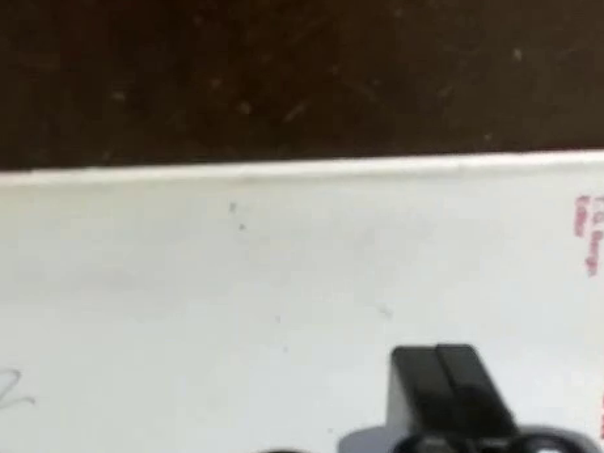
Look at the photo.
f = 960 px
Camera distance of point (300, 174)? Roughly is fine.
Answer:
Somewhere near 20 centimeters.
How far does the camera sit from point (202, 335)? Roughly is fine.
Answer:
That's 21 centimeters.
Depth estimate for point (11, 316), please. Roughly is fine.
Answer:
Approximately 20 centimeters.
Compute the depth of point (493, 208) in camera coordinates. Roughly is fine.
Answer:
Maybe 21 centimeters.
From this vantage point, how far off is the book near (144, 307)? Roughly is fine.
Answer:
Roughly 20 centimeters.
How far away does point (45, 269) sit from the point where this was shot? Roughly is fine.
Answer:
It's 20 centimeters away.
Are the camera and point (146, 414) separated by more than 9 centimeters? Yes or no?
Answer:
Yes.
